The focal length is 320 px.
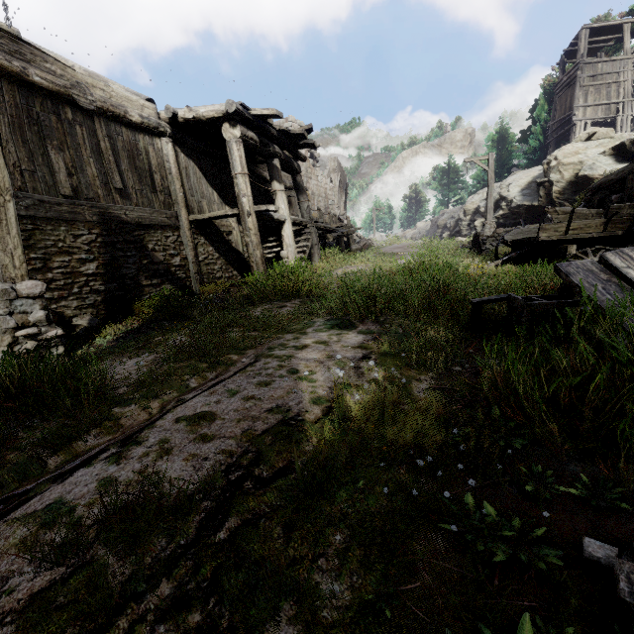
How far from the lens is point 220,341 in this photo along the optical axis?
441 cm

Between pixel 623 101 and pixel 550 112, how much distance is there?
40.7 feet

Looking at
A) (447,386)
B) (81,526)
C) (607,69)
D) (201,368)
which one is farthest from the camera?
(607,69)

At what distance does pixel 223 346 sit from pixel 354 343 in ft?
5.72

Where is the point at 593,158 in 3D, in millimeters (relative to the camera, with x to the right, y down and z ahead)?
(14425, -8232, 16516)

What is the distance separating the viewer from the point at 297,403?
8.29ft

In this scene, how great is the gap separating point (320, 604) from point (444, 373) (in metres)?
2.26

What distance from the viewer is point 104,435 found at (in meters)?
2.44

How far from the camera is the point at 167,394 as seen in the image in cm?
301

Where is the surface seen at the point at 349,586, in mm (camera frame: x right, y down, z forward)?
(128, 1076, 1264)

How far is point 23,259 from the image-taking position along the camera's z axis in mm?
4293

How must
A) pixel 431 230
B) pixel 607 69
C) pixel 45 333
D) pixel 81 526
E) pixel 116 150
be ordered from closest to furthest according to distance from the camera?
pixel 81 526
pixel 45 333
pixel 116 150
pixel 607 69
pixel 431 230

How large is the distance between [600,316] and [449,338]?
67.8 inches

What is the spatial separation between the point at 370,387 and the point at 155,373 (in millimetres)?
2384

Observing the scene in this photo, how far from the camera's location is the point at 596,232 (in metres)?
7.42

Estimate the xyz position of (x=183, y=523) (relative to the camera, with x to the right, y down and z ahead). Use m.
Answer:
(-0.64, 1.00, 1.53)

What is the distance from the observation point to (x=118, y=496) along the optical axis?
5.81 ft

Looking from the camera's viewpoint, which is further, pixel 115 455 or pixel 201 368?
pixel 201 368

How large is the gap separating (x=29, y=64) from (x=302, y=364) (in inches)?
312

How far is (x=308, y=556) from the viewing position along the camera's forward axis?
1.38 meters

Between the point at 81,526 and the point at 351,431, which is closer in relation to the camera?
the point at 81,526

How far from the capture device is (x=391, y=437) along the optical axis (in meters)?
1.94
